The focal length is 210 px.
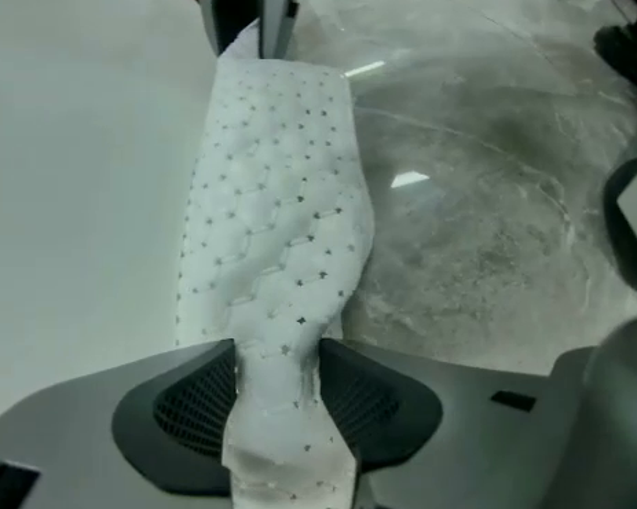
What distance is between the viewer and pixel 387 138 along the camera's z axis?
18.5 cm

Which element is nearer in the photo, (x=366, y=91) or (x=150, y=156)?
(x=150, y=156)

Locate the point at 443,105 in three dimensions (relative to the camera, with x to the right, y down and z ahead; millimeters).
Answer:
(134, -146, 173)

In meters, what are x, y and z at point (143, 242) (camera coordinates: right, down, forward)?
(-0.168, -0.009, 0.159)

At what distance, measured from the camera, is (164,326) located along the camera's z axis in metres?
0.17

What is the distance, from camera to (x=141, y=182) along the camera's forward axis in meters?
0.16

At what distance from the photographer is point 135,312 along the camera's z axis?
140 millimetres

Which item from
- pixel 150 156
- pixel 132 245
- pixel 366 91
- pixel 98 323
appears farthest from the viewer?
pixel 366 91

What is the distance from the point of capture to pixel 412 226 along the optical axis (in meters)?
0.16

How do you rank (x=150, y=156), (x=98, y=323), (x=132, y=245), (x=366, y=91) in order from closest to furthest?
(x=98, y=323) < (x=132, y=245) < (x=150, y=156) < (x=366, y=91)

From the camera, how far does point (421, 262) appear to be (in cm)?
15.3

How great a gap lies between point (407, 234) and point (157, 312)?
0.767ft

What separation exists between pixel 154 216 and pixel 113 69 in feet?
0.64

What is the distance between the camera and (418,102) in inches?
7.20

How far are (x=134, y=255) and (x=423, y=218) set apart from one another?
0.25 meters

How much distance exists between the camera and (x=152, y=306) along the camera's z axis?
15.8 centimetres

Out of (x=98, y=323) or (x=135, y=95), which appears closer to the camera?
(x=98, y=323)

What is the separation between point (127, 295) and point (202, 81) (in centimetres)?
39.6

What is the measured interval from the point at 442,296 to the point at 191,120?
14.90 inches

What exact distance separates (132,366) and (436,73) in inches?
13.66

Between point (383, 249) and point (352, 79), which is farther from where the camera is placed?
point (352, 79)

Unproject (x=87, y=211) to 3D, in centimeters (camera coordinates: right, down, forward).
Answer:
(-18.9, -3.3, 10.6)

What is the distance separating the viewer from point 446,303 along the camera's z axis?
141 mm
